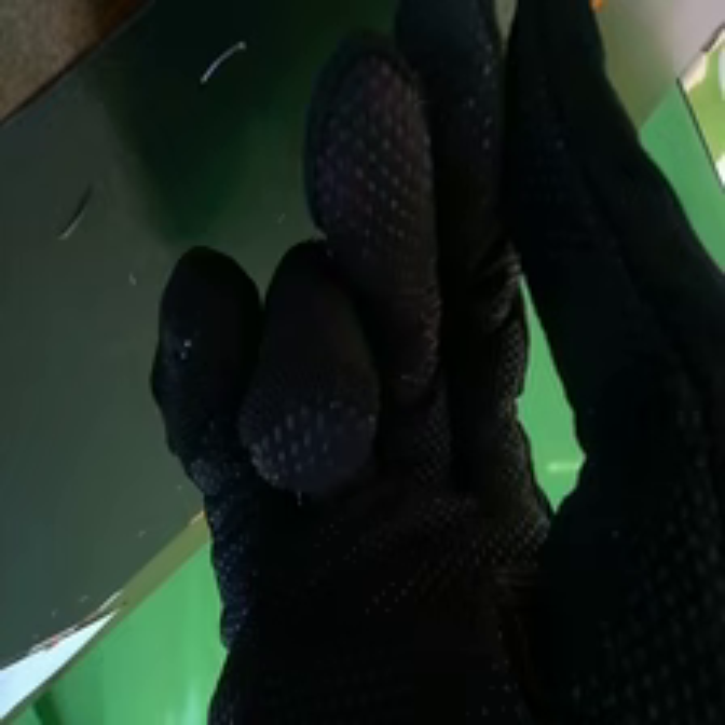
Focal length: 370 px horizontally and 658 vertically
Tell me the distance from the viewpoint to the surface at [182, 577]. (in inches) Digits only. 33.3
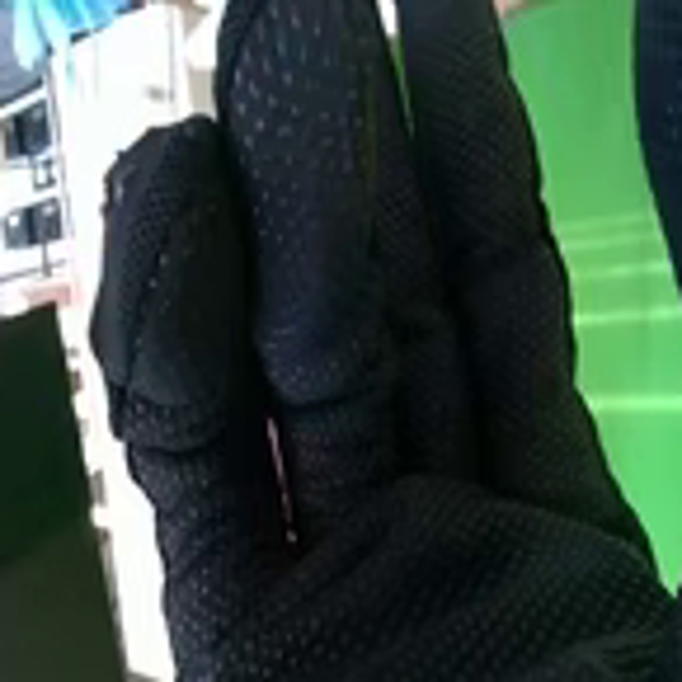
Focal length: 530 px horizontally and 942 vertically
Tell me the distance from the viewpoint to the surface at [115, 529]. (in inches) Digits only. 150.4
